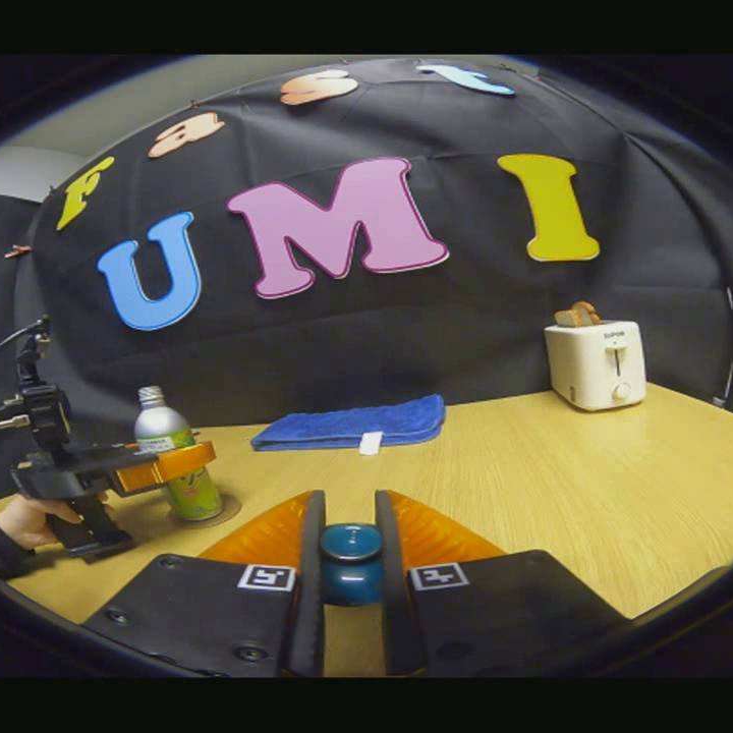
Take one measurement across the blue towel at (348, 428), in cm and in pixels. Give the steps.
True span ≈ 36.1 cm
Opposite edges: (251, 442), (444, 416)
Span in the image = √((444 − 251)² + (442 − 416)²) = 195 px
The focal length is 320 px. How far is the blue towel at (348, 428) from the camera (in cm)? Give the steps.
Depth = focal length × true span / span in the image = 320 × 36.1 / 195 = 59.2 cm
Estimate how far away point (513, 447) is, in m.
0.386
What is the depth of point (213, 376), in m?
0.698
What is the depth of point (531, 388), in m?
0.588
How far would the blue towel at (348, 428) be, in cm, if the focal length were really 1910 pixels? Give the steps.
Depth = focal length × true span / span in the image = 1910 × 36.1 / 195 = 353.6 cm
